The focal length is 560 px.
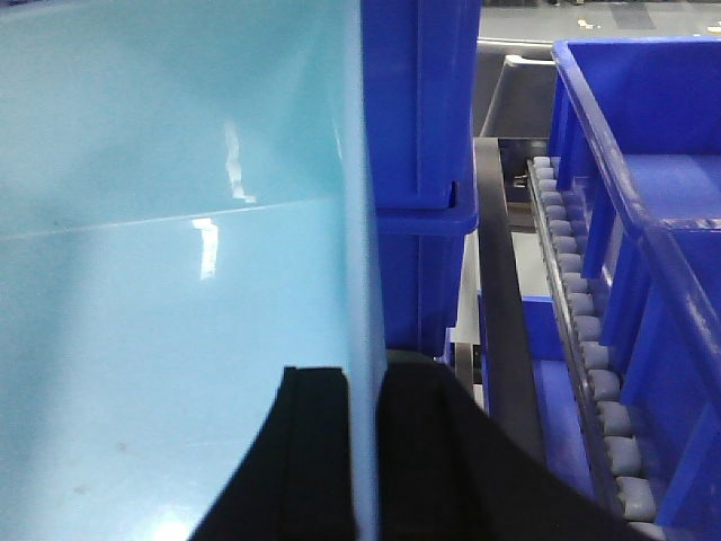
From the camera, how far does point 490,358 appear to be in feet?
1.659

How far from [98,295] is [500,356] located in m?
0.367

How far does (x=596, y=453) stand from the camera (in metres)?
0.471

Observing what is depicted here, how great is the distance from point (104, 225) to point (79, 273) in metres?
0.026

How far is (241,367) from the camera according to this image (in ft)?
0.726

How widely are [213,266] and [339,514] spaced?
18.6 cm

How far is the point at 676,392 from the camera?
393mm

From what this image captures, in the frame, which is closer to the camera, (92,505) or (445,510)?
(445,510)

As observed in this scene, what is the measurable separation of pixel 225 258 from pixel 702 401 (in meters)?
0.305

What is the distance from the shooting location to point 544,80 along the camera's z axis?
86.0 centimetres

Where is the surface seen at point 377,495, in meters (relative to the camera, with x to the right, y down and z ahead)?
(0.002, 0.032, 0.073)

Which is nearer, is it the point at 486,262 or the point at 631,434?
the point at 631,434

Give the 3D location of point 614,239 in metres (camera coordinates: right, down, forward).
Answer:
(0.236, -0.013, 0.527)

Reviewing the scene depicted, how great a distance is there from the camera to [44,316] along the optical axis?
236mm

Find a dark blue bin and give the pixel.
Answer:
[632,113]

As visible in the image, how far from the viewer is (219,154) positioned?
255mm

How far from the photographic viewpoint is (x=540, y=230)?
29.13 inches

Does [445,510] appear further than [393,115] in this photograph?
No
